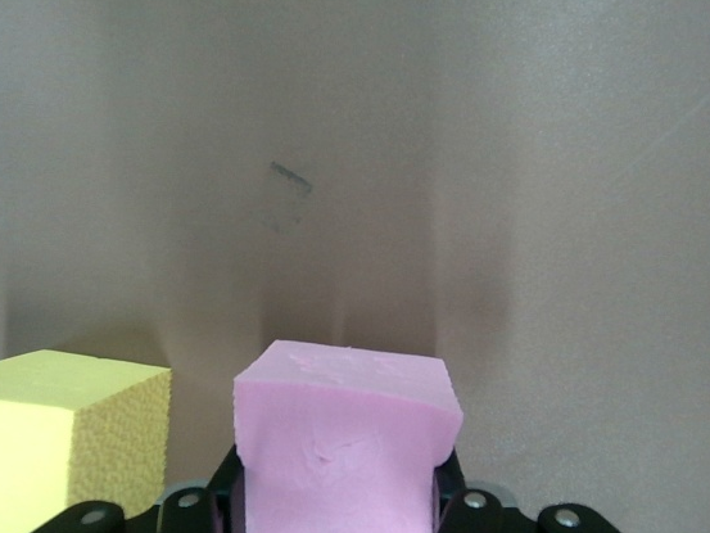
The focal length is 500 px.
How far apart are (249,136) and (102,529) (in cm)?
15.0

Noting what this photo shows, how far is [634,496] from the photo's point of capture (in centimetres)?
18.0

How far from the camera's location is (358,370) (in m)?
0.149

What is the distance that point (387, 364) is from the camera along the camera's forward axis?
6.48 inches

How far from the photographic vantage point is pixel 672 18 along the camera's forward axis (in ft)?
0.578

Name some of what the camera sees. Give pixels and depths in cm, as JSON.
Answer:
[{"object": "pink block", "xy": [342, 469], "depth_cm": 12.8}]

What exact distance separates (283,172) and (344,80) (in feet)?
0.144

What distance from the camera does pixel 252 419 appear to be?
0.129m

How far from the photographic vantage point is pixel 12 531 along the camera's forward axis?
6.35 inches

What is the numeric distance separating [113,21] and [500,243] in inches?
7.32

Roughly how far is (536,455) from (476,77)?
0.147m

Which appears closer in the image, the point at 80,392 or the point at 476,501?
the point at 476,501

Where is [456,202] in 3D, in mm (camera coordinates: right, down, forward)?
(39, -25, 191)

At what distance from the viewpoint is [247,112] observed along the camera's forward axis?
20.7cm

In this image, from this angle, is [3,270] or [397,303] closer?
[397,303]

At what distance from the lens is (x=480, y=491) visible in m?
0.115

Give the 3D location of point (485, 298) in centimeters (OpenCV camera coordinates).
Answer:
(5.1, 1.2, 19.0)

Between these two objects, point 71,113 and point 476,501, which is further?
point 71,113
